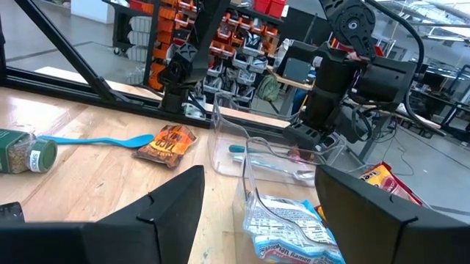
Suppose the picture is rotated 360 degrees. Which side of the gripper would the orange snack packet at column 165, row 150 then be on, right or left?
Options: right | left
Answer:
left
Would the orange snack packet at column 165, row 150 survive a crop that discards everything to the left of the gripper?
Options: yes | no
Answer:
no
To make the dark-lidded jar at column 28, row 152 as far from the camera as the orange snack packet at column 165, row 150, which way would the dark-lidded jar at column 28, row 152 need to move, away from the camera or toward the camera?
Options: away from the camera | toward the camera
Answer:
away from the camera
